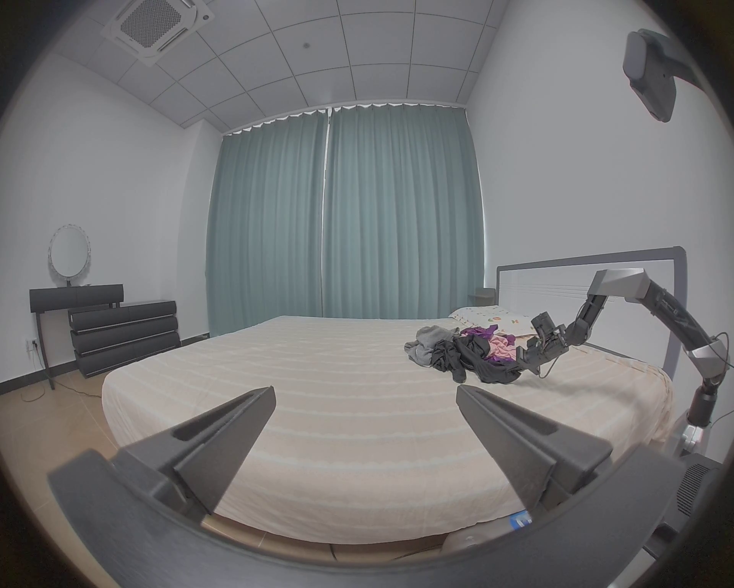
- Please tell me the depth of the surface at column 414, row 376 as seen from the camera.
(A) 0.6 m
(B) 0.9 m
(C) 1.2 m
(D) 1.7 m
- (A) 0.6 m
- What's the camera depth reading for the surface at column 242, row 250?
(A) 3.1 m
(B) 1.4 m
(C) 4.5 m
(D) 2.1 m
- (D) 2.1 m
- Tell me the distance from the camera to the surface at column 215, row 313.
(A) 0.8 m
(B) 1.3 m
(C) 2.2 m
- (C) 2.2 m
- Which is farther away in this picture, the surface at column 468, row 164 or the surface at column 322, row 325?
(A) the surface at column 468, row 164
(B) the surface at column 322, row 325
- (A) the surface at column 468, row 164
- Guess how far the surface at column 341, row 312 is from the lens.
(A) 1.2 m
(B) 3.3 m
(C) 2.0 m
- (C) 2.0 m
